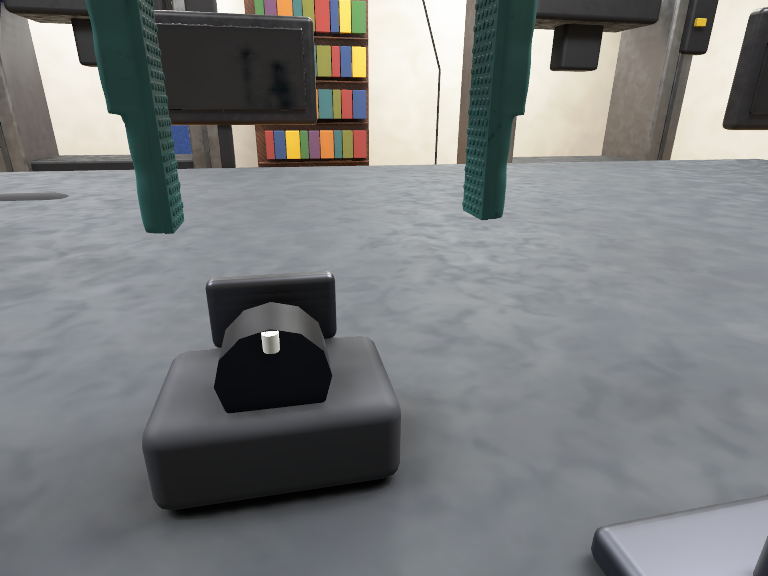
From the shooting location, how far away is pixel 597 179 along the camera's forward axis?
42.15 inches

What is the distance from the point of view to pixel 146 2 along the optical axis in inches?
6.65

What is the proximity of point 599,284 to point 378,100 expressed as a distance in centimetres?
546.0

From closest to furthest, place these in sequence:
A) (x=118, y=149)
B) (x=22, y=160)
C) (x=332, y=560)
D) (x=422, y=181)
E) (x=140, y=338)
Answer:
(x=332, y=560), (x=140, y=338), (x=422, y=181), (x=22, y=160), (x=118, y=149)

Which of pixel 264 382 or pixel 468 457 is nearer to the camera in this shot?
pixel 264 382

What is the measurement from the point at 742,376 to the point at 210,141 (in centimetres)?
289.7

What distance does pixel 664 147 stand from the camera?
2.804 metres

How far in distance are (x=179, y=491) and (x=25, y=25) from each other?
3546mm

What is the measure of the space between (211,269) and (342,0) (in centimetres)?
493.2

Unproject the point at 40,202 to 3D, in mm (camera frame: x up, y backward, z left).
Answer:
(141, -775, 566)

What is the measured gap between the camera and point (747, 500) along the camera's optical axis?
0.174m

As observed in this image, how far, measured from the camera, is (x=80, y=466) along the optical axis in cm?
20.9

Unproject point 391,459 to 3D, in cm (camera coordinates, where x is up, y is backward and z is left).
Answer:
(-7.1, -19.5, -0.3)

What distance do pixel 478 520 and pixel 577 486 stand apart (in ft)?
0.160

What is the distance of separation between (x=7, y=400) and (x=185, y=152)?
542.9 cm

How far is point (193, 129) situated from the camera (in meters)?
2.705

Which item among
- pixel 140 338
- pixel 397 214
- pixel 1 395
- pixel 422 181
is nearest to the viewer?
pixel 1 395

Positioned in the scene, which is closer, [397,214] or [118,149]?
[397,214]

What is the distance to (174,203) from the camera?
187 millimetres

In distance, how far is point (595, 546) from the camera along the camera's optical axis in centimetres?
16.2

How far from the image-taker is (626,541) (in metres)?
0.157

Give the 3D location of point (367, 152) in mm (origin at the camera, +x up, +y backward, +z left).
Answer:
(1496, -5196, 182)

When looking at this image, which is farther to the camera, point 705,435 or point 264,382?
point 705,435
